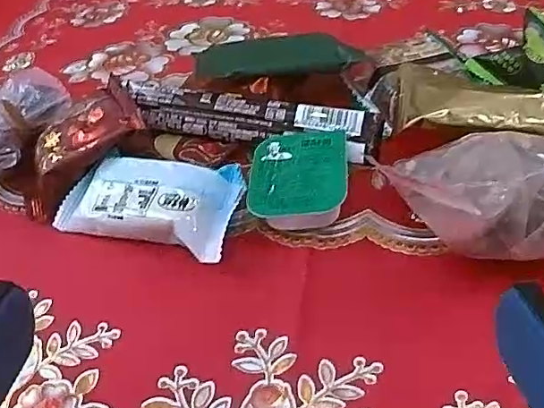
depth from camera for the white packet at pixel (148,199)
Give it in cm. 23.4cm
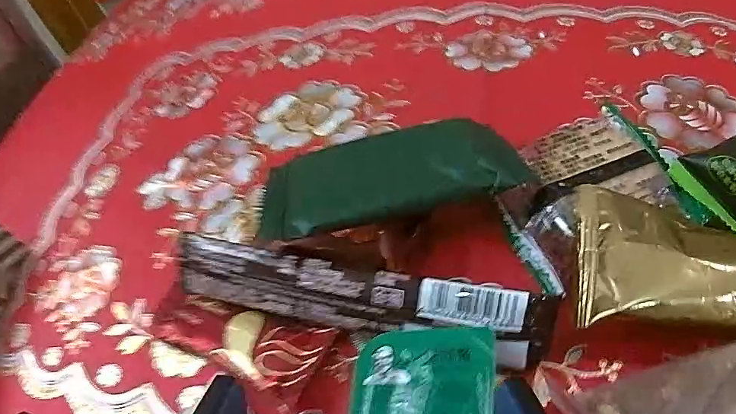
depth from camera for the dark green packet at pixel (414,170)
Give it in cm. 16.0cm
